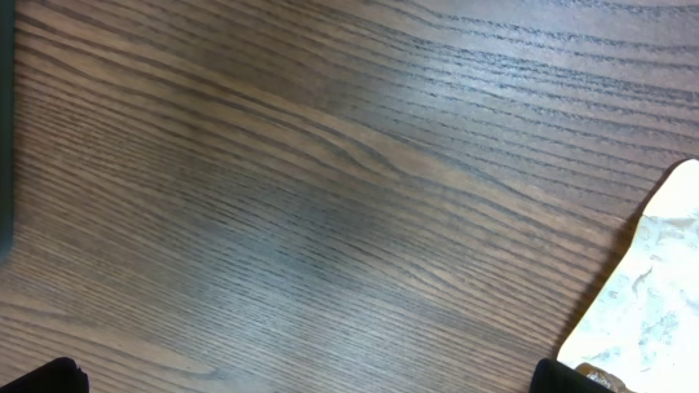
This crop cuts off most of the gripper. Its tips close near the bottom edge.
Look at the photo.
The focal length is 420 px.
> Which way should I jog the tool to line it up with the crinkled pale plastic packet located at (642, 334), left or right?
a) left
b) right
b
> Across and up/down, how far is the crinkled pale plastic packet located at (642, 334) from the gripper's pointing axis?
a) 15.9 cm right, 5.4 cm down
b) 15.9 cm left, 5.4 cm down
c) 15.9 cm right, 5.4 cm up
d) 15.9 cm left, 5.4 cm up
a
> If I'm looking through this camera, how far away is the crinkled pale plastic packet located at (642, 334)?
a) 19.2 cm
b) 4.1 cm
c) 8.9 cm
a
